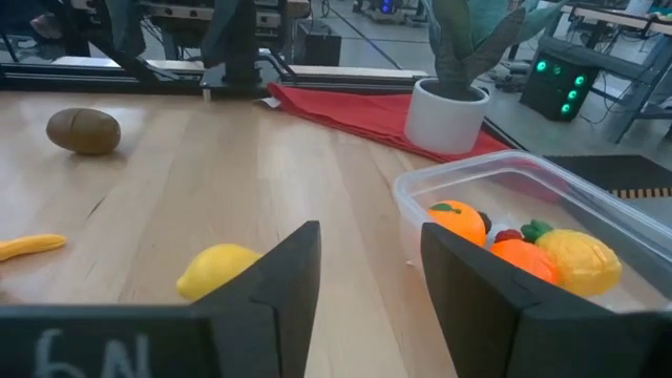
front-most of the tupperware at pixel (525, 227), the lemon at pixel (218, 270) ... The lemon
the surface at (513, 108) z-depth ... 315.4cm
the surface at (285, 131) depth value ... 47.3cm
the tupperware at pixel (525, 227) to the lemon at pixel (218, 270) straight line ... 26.2cm
the surface at (407, 324) z distance from camera ... 24.2cm
the surface at (77, 228) camera range ... 28.9cm
viewer distance to the surface at (69, 299) ... 23.4cm
depth to the surface at (462, 61) ... 40.6cm
